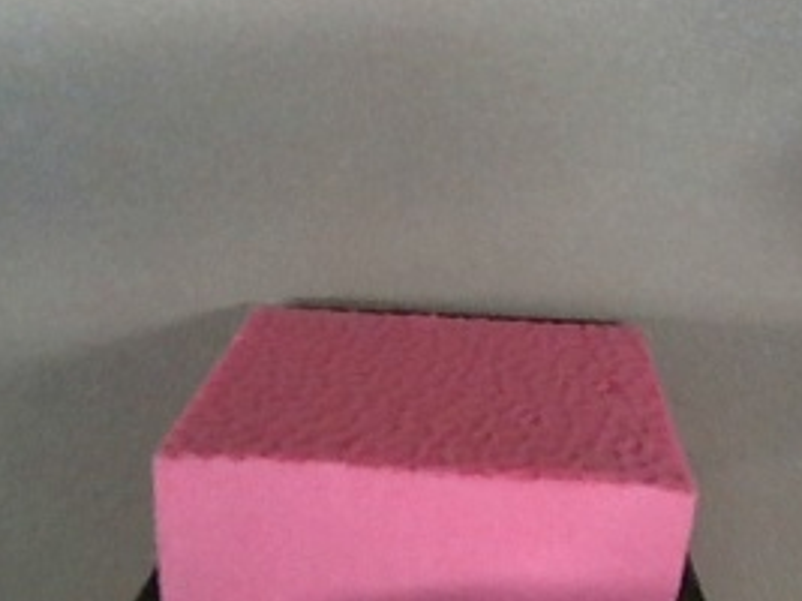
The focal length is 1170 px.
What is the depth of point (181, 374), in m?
0.19
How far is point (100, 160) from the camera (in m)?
0.18
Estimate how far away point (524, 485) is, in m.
0.13
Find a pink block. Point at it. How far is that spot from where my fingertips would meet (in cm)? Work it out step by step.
Where the fingertips would meet: pixel (429, 572), depth: about 16.4 cm
Pink block: pixel (428, 518), depth: about 12.9 cm
Forward = object depth - fingertip depth = 12.9 - 16.4 = -3.5 cm
Right of the fingertips: about 0.2 cm
Down from the fingertips: about -1.9 cm
Straight-line distance = sqrt(forward^2 + right^2 + down^2) = sqrt((-3.5)^2 + 0.2^2 + (-1.9)^2) = 4.0 cm
